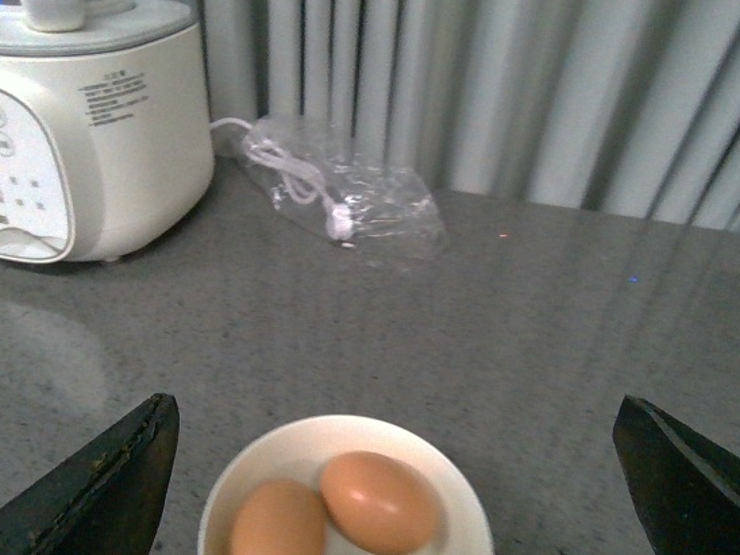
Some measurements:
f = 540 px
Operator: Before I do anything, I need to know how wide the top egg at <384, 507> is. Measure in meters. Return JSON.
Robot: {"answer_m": 0.041}
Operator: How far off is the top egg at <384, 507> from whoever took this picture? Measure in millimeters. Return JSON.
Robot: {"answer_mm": 237}
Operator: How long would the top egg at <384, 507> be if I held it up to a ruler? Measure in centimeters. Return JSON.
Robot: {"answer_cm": 5.8}
